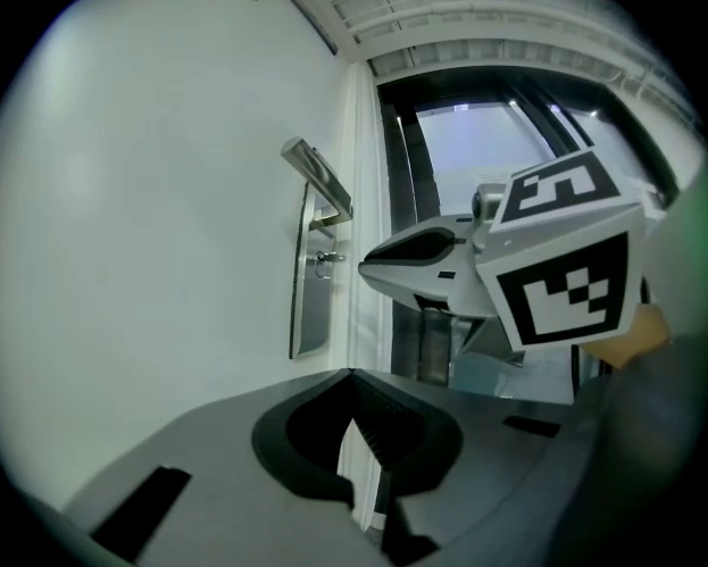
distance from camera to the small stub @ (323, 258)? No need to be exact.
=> About 25 centimetres
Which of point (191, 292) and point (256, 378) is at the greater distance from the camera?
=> Point (256, 378)
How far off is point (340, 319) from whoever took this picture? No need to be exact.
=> About 28 centimetres
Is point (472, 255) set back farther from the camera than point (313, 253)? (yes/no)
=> No
